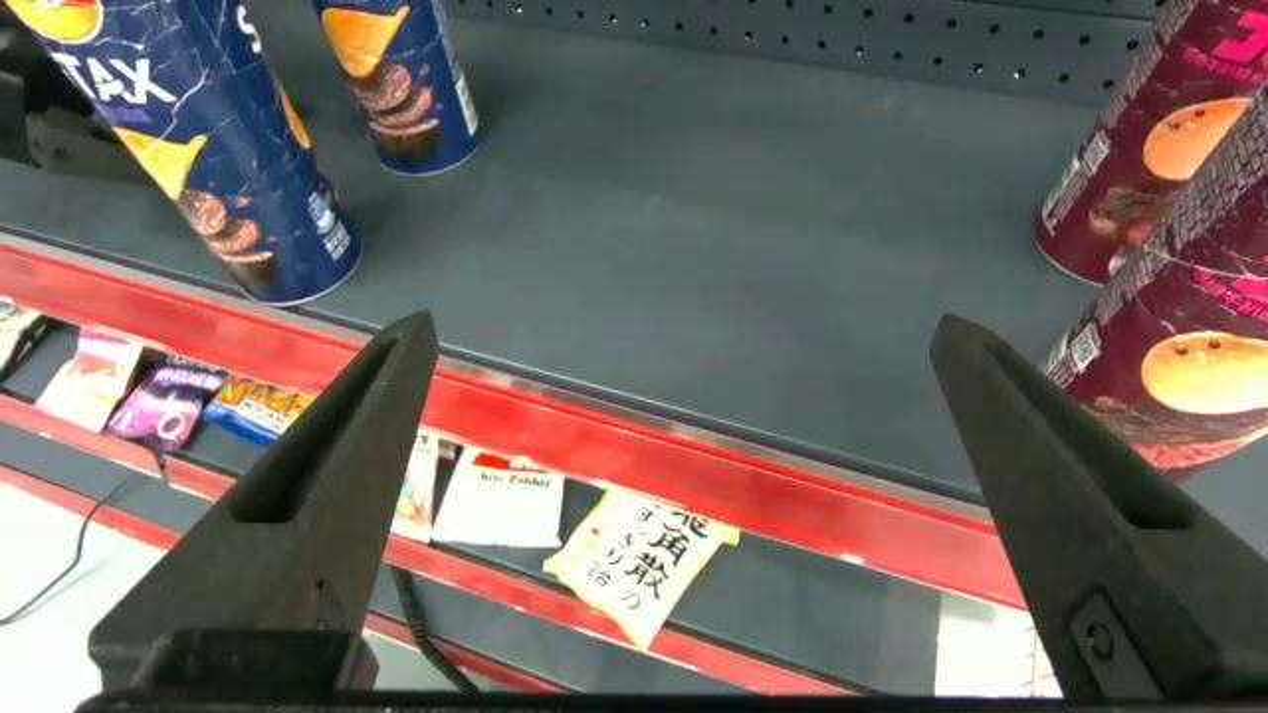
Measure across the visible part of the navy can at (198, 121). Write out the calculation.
Physical size ≈ 6.3 cm
Endpoints: (142, 168), (266, 66)
Size in the image = sqrt((266 - 142)^2 + (168 - 66)^2) = 161 px
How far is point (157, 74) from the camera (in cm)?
22.0
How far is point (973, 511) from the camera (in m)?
0.251
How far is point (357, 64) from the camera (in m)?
0.322
